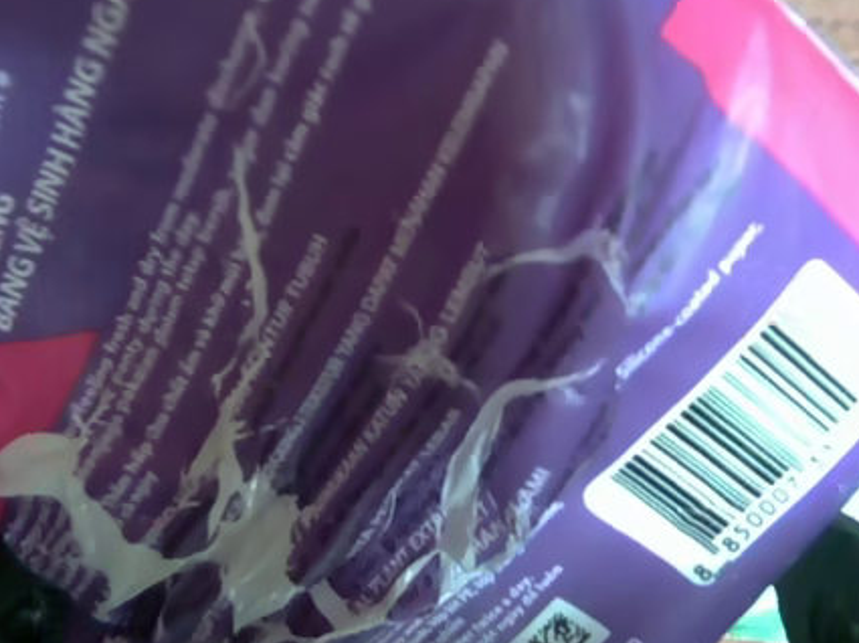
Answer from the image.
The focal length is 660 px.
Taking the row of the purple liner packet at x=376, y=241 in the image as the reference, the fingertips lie below it.
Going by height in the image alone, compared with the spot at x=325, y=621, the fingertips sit higher.
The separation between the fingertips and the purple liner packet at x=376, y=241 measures 0.054 m.
